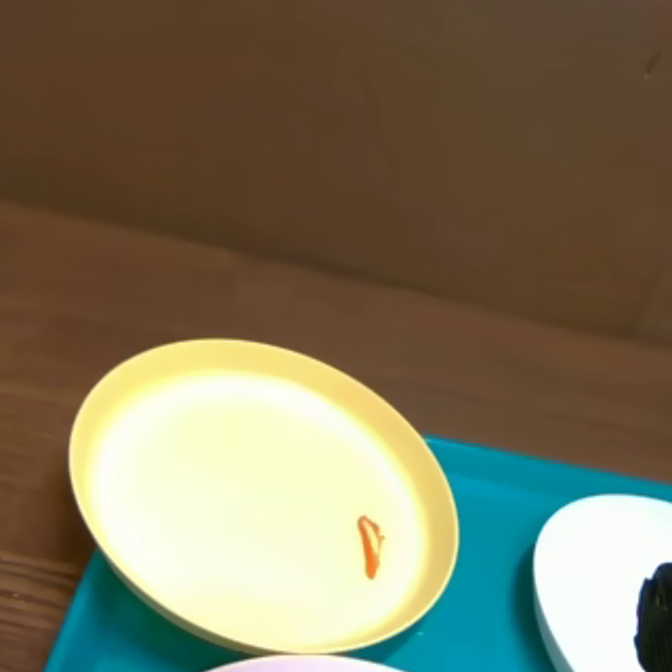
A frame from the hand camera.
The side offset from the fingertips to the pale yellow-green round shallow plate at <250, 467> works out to 3 centimeters left.
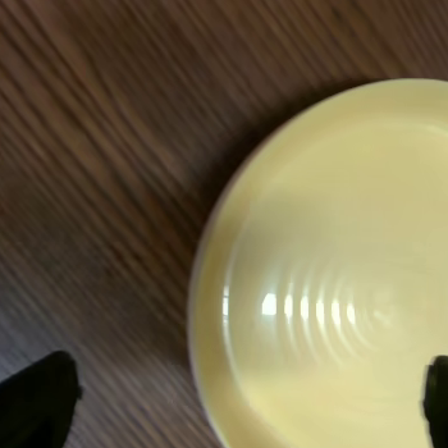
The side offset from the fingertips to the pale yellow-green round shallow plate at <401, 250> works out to 7 centimeters right.
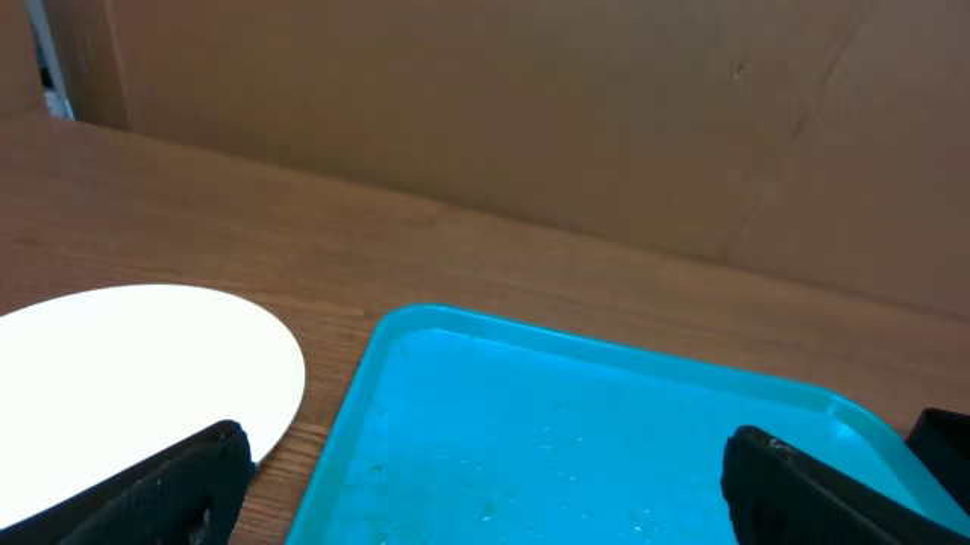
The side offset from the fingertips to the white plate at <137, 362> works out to 21 centimeters left.
